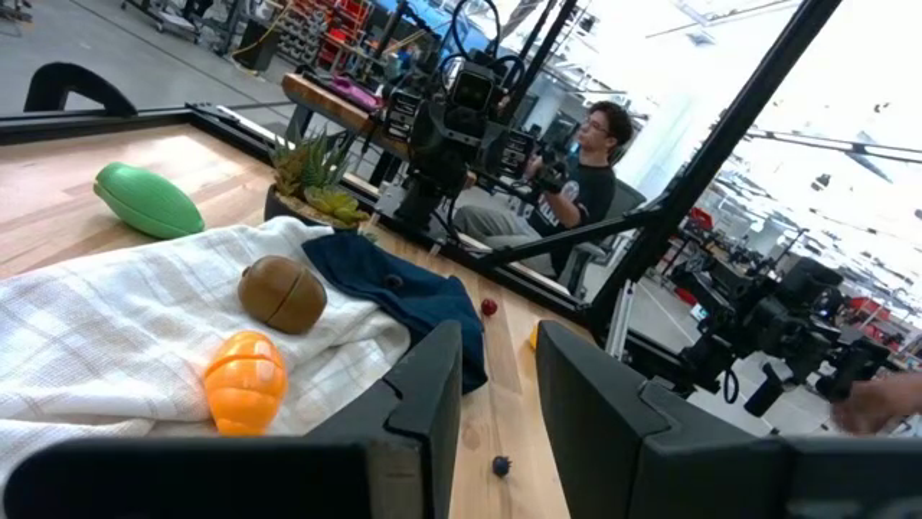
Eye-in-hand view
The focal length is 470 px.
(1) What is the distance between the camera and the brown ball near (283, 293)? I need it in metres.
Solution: 0.354
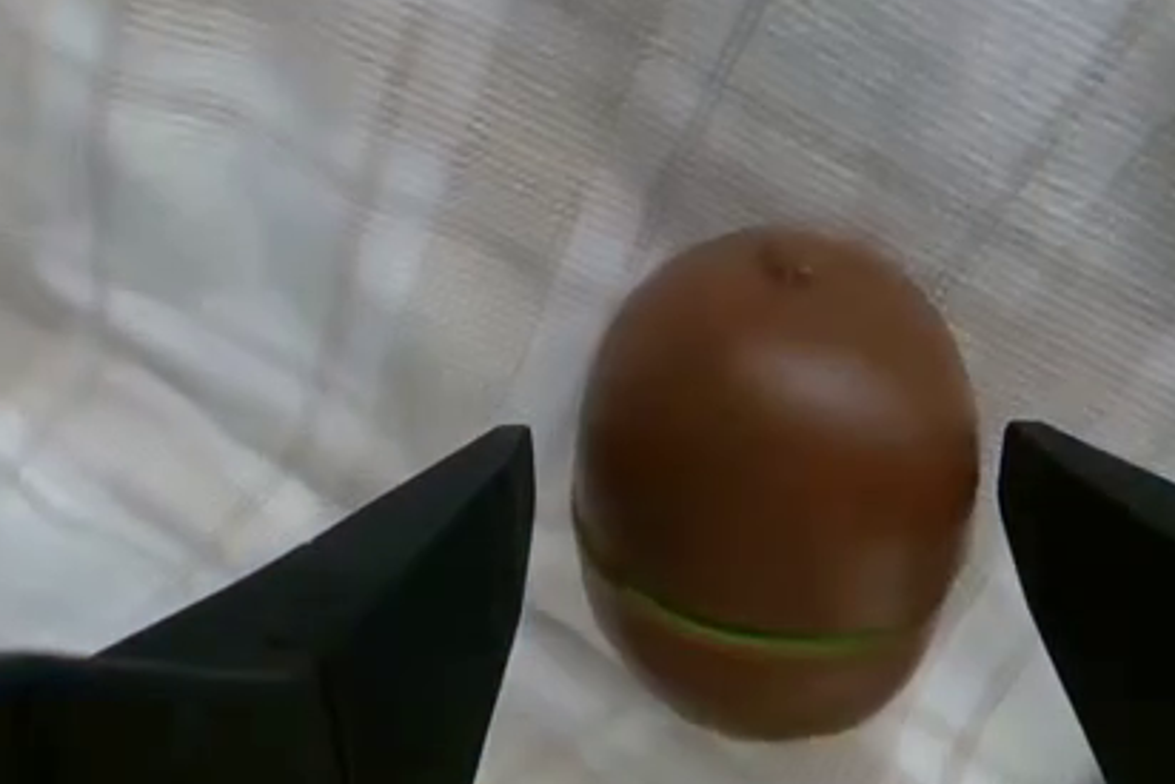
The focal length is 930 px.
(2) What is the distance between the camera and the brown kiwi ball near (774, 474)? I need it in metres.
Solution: 0.096
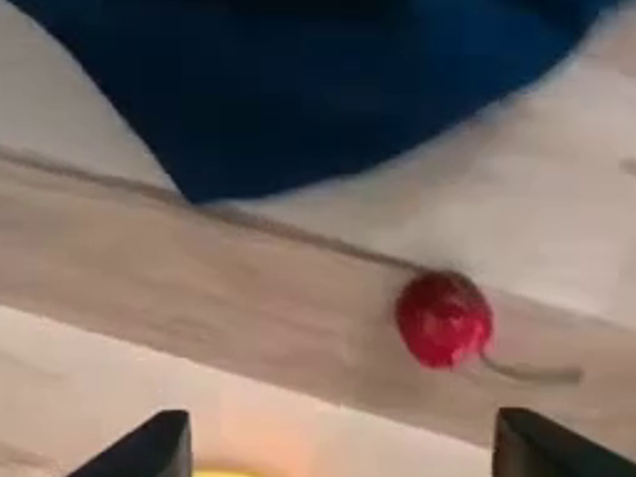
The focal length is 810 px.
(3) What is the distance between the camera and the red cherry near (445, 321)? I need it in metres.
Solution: 0.186
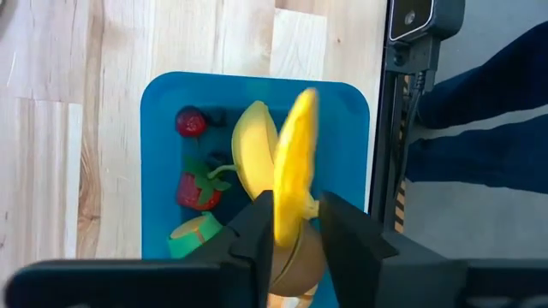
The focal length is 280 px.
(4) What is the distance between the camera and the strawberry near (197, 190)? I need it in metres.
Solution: 0.183
